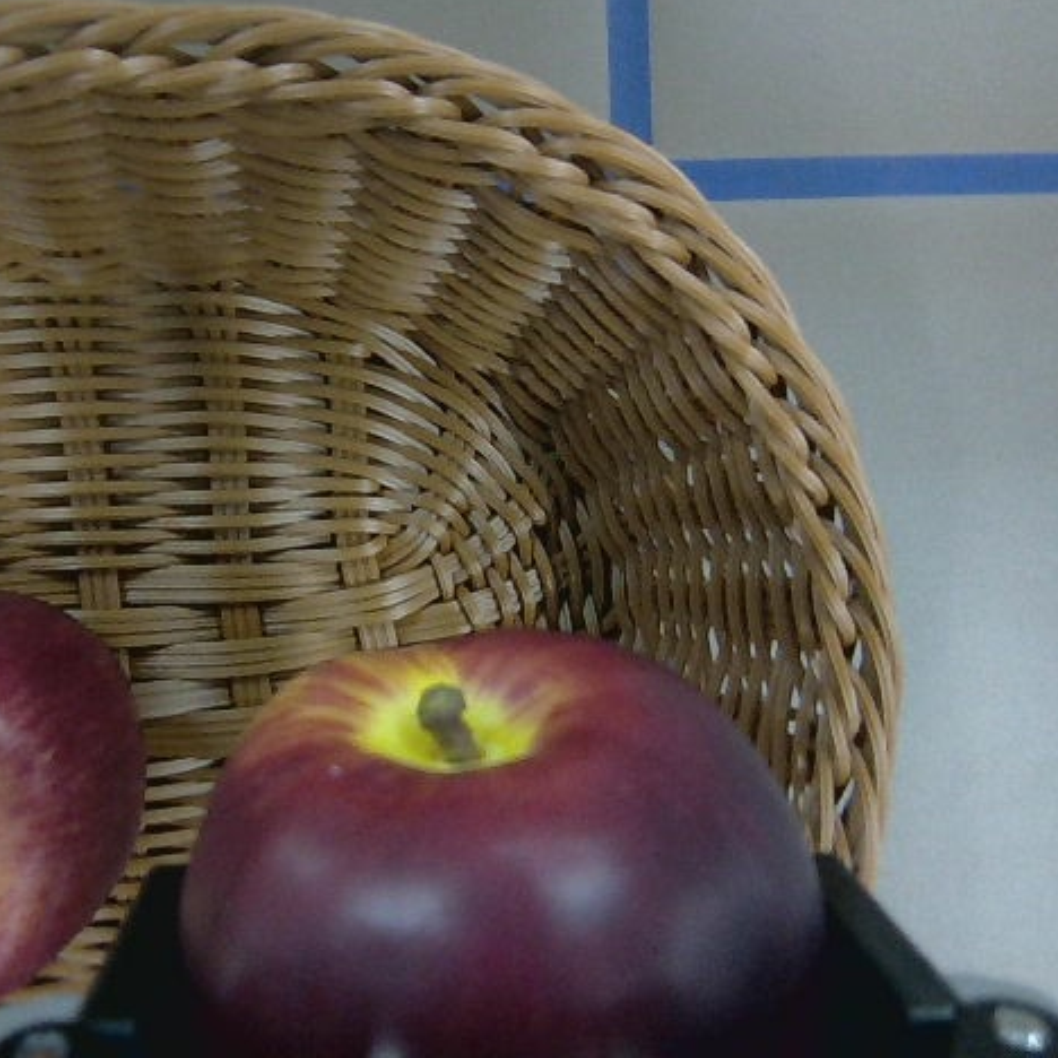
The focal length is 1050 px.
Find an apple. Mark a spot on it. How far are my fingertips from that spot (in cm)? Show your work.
Where the fingertips would meet: pixel (488, 894), depth ≈ 16.0 cm
Apple: pixel (489, 844), depth ≈ 11.5 cm
Ahead = object depth − fingertip depth = 11.5 − 16.0 = -4.5 cm
Right of the fingertips ≈ -0.3 cm
Down from the fingertips ≈ -2.2 cm
Total distance = √(ahead² + right² + down²) = √((-4.5)² + (-0.3)² + (-2.2)²) = 5.0 cm
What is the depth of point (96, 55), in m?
0.178
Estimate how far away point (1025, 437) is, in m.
0.266
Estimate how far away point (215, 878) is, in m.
0.126
